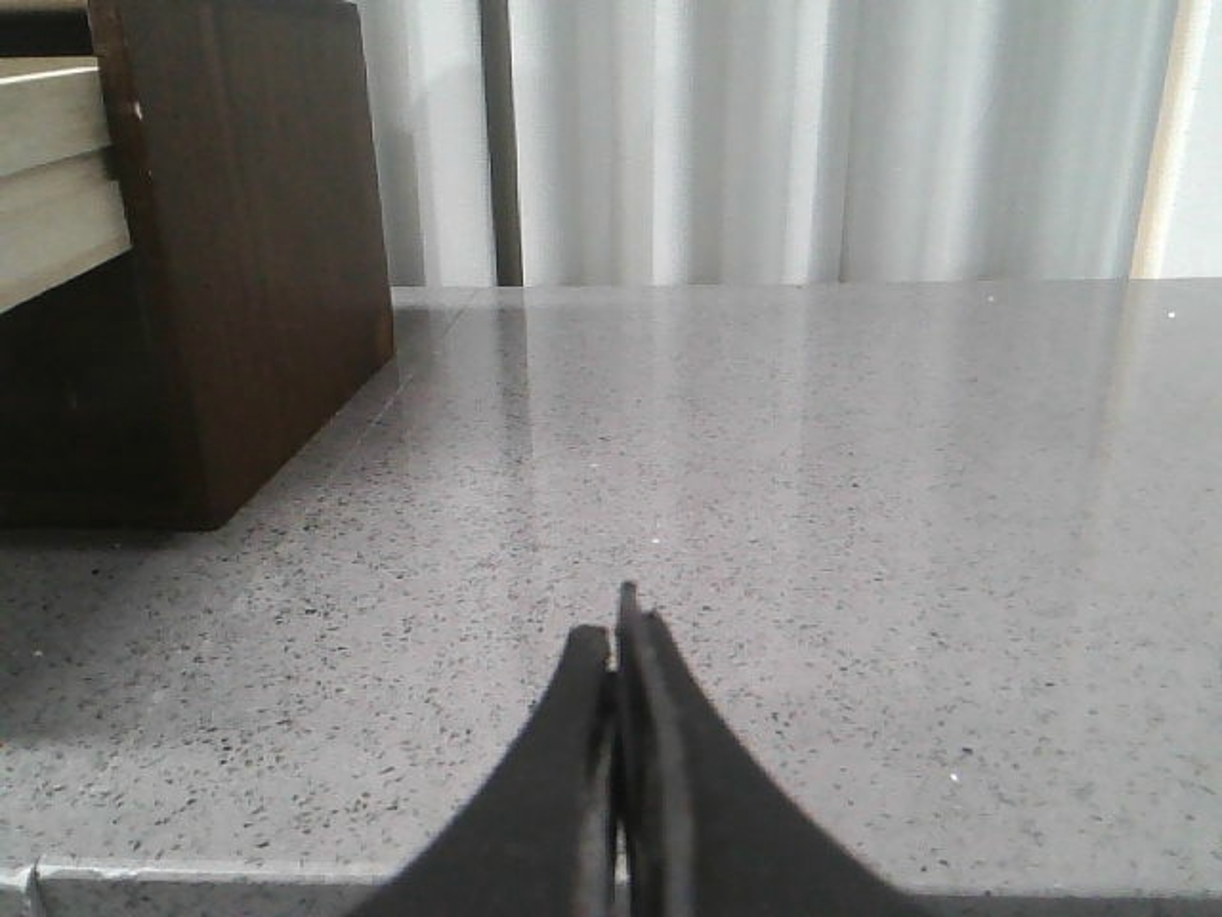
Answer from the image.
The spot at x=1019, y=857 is 0 millimetres above the table.
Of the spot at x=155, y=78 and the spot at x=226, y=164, the spot at x=226, y=164 is lower.
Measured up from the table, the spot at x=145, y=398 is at 58 millimetres.
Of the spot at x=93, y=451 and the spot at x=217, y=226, the spot at x=93, y=451 is lower.
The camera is 174 millimetres above the table.
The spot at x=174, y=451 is 37 millimetres above the table.
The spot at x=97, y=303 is 96 millimetres above the table.
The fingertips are 102 millimetres off the table.
